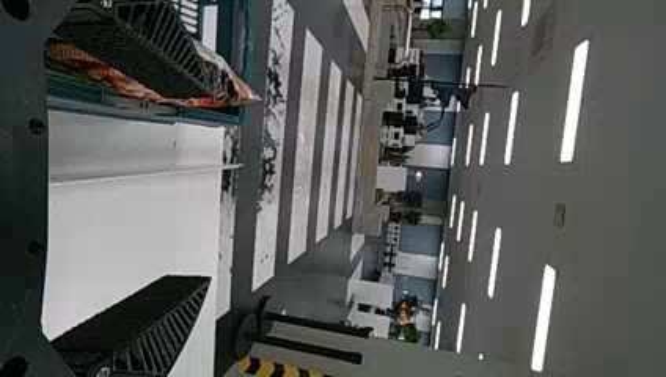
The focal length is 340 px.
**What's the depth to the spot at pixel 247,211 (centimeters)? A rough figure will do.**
240

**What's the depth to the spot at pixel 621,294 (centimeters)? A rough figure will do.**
252

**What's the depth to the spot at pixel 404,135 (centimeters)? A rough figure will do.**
962

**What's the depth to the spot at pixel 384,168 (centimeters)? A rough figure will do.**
885

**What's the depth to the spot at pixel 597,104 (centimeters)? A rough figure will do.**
316

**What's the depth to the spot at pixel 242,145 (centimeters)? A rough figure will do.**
224

